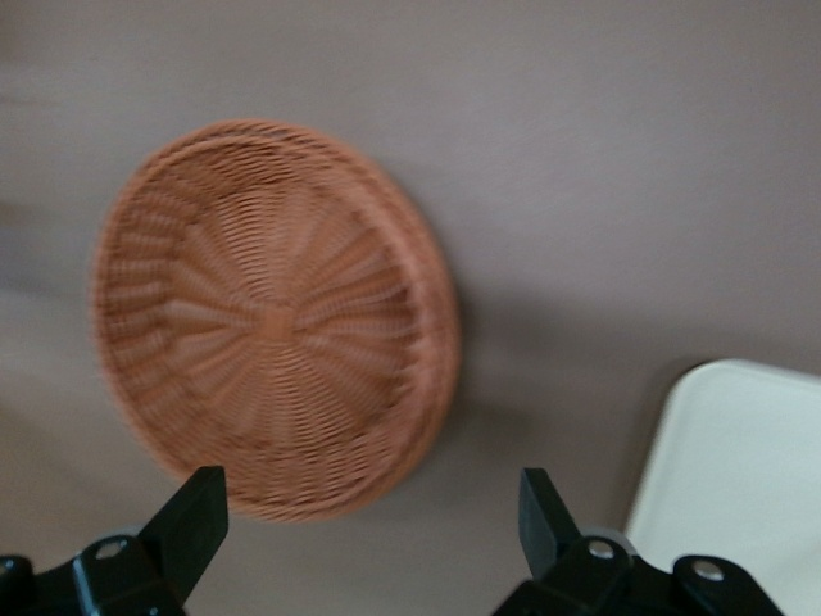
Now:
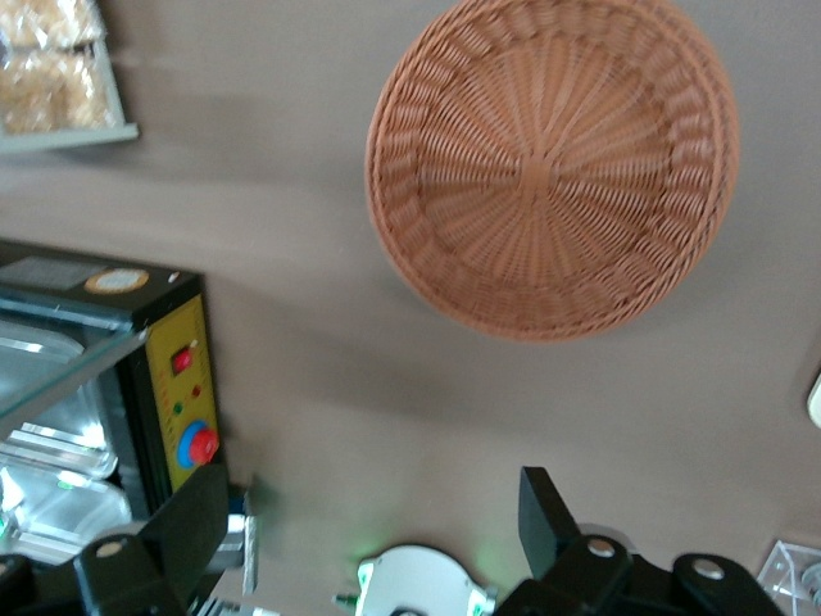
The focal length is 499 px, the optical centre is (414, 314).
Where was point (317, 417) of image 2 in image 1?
hidden
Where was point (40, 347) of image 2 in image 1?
out of view
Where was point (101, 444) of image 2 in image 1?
out of view
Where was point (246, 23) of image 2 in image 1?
[17, 135]
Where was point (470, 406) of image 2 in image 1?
[228, 581]
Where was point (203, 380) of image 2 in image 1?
out of view
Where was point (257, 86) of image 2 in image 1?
[24, 196]
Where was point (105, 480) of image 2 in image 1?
out of view
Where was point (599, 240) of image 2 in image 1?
[348, 404]
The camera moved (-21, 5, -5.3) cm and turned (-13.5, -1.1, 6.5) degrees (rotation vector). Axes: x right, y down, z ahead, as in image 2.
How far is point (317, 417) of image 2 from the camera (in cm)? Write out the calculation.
Same point in image 1: hidden, so can't triangulate
Depth ≈ 64.1 cm
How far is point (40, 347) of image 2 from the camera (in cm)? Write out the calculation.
Same point in image 1: out of view, so can't triangulate
Depth ≈ 50.4 cm
